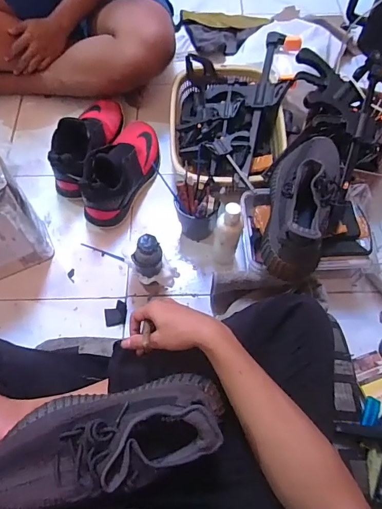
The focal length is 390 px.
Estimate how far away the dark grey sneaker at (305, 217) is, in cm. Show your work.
Edge pixels: (316, 136), (279, 278)
Real span across the view ≈ 25.1 cm
Span in pixels = √((316 - 279)² + (278 - 136)²) = 147 px
Distance = focal length · real span / span in pixels = 390 · 25.1 / 147 = 66.6 cm
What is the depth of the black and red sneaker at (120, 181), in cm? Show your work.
Edge pixels: (149, 125), (85, 217)
Real span across the view ≈ 24.0 cm
Span in pixels = √((149 - 85)² + (217 - 125)²) = 112 px
Distance = focal length · real span / span in pixels = 390 · 24.0 / 112 = 83.6 cm
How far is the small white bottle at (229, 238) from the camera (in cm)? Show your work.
Edge pixels: (235, 202), (219, 265)
Real span across the view ≈ 11.9 cm
Span in pixels = √((235 - 219)² + (265 - 202)²) = 65 px
Distance = focal length · real span / span in pixels = 390 · 11.9 / 65 = 71.4 cm
